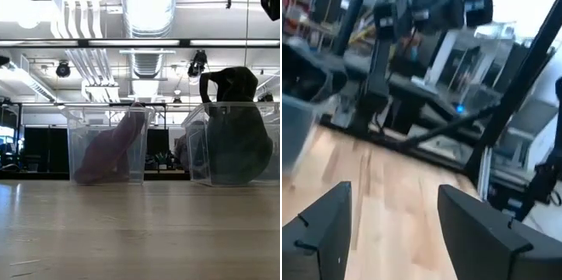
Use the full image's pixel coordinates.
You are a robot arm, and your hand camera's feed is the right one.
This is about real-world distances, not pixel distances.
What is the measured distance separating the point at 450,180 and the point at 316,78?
46.2cm

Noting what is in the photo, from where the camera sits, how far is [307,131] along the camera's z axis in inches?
16.27

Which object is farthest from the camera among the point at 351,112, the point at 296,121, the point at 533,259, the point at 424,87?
the point at 424,87

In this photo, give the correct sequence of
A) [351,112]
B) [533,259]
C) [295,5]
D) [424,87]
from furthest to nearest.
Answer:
[295,5] > [424,87] > [351,112] > [533,259]

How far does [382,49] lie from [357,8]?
430 millimetres

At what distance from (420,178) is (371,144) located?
156mm

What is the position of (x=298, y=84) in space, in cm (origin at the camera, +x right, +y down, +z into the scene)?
(-20.2, -9.1, 42.7)

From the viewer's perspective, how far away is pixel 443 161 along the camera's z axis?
32.09 inches

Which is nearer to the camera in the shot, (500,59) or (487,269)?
(487,269)

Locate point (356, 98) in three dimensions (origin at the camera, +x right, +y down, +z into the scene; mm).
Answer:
(-180, -115, 741)

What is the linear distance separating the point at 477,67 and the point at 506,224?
398.2 centimetres

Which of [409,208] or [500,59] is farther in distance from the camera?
[500,59]

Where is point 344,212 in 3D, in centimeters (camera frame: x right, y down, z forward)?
(-2.3, 2.1, 7.9)

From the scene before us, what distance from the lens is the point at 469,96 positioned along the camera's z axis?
155.78 inches

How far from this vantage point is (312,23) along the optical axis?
11.730 ft

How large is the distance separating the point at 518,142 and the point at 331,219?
8.151 feet

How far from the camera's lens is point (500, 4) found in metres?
0.471

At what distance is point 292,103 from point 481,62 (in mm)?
3738

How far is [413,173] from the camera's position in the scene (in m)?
0.683

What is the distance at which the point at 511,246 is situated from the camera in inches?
2.63

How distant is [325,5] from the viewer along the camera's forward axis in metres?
3.531

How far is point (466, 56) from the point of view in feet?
12.706

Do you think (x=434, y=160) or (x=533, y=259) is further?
(x=434, y=160)
